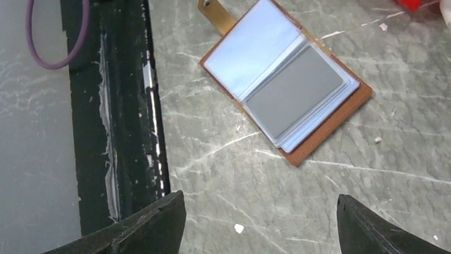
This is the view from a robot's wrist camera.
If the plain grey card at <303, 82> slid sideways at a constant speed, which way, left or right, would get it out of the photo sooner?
Right.
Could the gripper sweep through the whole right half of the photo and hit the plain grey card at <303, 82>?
Yes.
